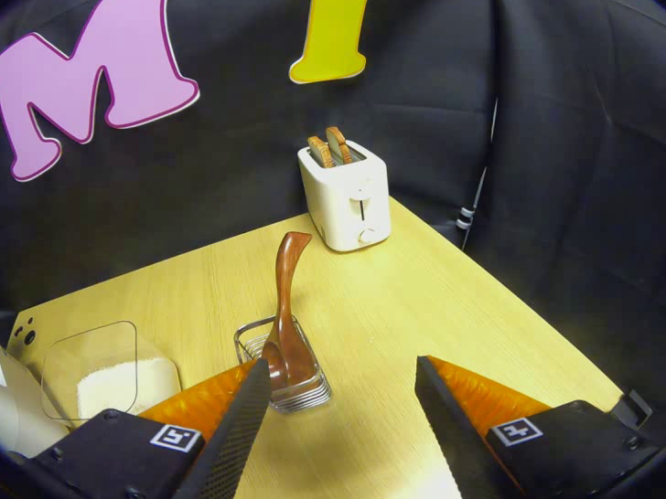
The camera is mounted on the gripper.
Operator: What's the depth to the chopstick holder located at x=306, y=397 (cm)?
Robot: Approx. 27.2 cm
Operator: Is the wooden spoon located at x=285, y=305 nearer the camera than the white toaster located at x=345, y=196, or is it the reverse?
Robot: The wooden spoon
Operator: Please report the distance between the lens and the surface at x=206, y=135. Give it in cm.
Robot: Approx. 43.4 cm
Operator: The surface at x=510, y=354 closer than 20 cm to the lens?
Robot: No
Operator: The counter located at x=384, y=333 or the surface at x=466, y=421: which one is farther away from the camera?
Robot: The counter located at x=384, y=333
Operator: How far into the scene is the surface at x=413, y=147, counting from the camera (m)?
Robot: Approx. 0.610 m
